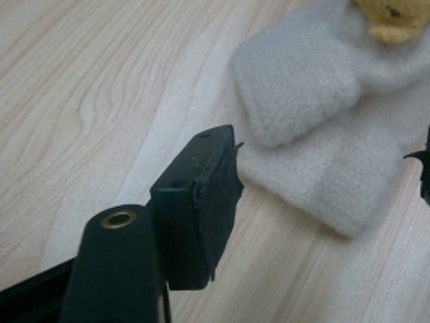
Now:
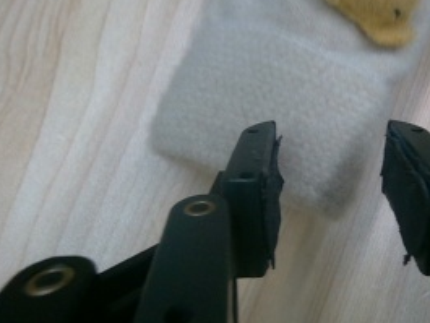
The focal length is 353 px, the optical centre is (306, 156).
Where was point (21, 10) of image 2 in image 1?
[139, 55]
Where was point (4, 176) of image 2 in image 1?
[108, 180]
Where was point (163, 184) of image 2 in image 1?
hidden
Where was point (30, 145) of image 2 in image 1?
[131, 158]
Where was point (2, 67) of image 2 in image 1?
[118, 96]
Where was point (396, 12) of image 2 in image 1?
moved
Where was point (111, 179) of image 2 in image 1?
hidden
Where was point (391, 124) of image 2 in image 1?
on the gripper
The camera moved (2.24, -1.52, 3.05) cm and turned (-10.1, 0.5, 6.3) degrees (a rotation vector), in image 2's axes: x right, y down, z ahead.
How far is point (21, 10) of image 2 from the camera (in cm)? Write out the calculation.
Match in image 1: (139, 55)
Lens distortion: small
With the camera's turn undone = (139, 55) rotated by (10.1, -0.5, -6.3) degrees = (110, 4)
Disparity in x = 110 − 21 = 89 px
Pixels from centre = 110 − 306 = -196 px
Depth = (focal length × move right − pixels from centre × move ahead) ÷ disparity = (353 × 2.24 − (-196) × 3.05) ÷ 89 = (790.72 − (-597.8)) ÷ 89 = 1388.52 ÷ 89 = 15.6 cm
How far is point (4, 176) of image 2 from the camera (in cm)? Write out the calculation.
Match in image 1: (108, 180)
Lens distortion: too large to triangulate
Depth by eye ≈ 13.6 cm
